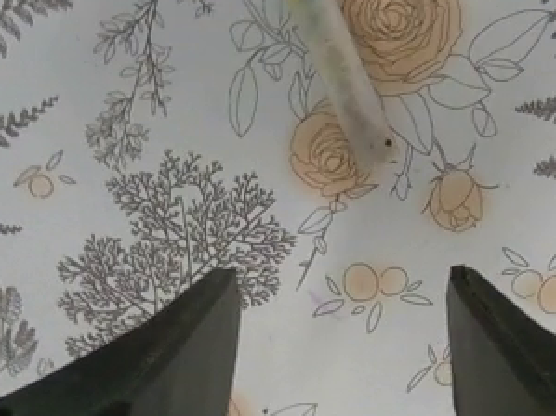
The distance from the camera to the spot at <536, 130> is 20.8 cm.
In this image, the depth of the spot at <8, 62> is roughly 22.0 cm.
The estimated depth of the spot at <304, 32> from the camera is 18.8 cm.
